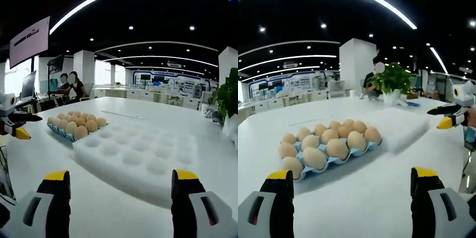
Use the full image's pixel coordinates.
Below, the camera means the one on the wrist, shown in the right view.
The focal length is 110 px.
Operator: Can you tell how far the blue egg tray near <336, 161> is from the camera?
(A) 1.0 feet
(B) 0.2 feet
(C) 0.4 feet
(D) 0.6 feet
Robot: (D)
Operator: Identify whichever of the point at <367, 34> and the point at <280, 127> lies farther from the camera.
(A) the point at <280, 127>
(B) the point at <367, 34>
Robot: (B)
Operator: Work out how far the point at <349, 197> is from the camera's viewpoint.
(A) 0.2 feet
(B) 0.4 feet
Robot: (B)
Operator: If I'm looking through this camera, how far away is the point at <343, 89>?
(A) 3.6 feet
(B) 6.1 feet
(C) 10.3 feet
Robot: (C)
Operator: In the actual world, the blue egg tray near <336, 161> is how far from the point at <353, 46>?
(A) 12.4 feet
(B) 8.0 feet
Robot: (A)
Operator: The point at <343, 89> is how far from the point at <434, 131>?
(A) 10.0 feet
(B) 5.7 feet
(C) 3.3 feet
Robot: (A)
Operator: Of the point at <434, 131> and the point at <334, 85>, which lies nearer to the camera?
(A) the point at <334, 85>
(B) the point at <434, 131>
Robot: (B)
